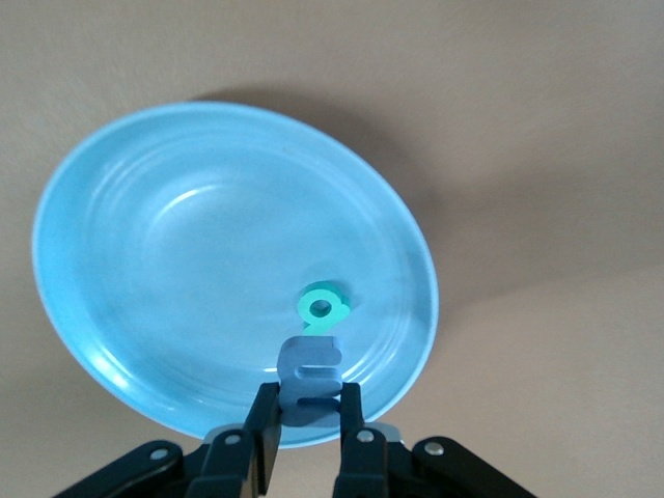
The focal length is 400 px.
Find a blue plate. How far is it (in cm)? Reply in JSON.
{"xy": [188, 223], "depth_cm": 19.9}
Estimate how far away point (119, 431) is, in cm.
28.5
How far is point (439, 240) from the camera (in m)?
0.20
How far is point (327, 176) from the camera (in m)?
0.18
